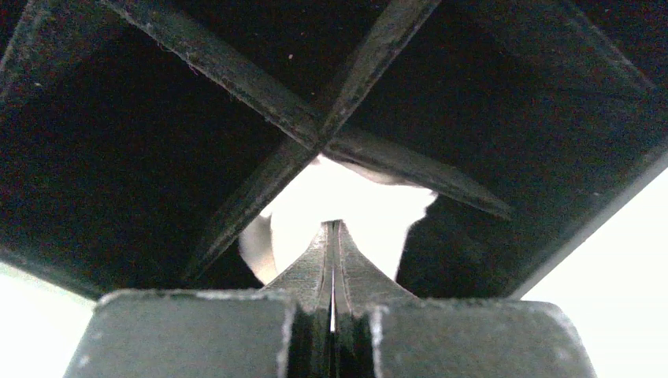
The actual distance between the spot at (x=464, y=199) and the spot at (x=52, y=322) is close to 23.4 cm.
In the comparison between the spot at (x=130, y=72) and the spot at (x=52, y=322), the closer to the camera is the spot at (x=130, y=72).
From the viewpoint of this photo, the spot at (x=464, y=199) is 12.9 cm away.
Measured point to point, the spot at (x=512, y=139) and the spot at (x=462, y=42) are 5.1 cm apart.
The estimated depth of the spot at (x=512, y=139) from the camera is 15.9 cm.
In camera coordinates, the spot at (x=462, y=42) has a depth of 15.5 cm.
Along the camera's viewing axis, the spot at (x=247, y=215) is 12.3 cm out.
